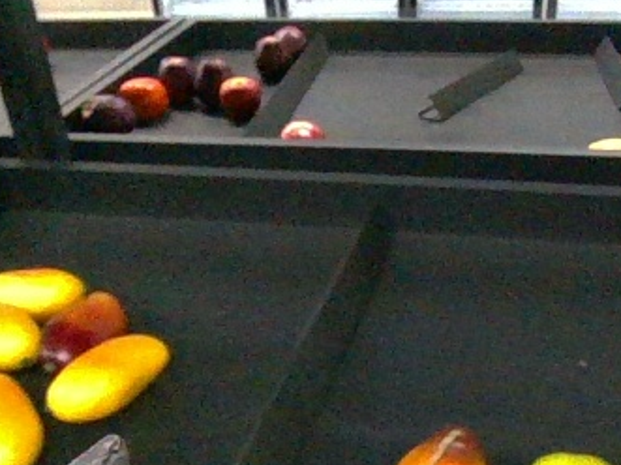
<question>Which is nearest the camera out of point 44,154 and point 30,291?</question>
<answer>point 30,291</answer>
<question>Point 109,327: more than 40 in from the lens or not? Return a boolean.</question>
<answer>false</answer>
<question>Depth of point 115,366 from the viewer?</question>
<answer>28.4 in</answer>
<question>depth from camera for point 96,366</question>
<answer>28.3 in</answer>
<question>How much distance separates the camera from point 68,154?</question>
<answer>46.0 in</answer>
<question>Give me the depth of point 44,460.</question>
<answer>26.5 in</answer>
